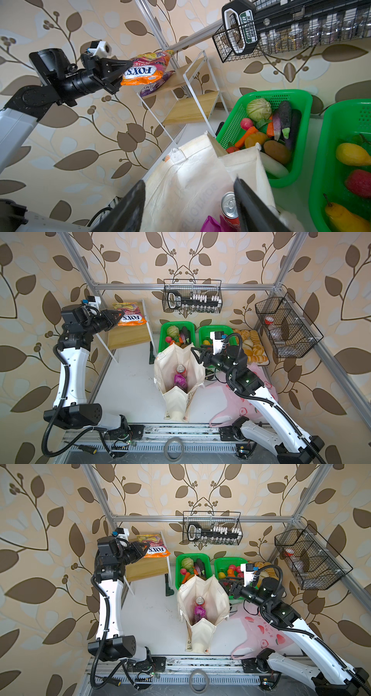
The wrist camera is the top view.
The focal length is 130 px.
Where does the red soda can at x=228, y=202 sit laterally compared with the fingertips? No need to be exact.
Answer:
10 centimetres to the right.
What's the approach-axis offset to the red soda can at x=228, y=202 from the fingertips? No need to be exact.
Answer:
Roughly 13 centimetres.
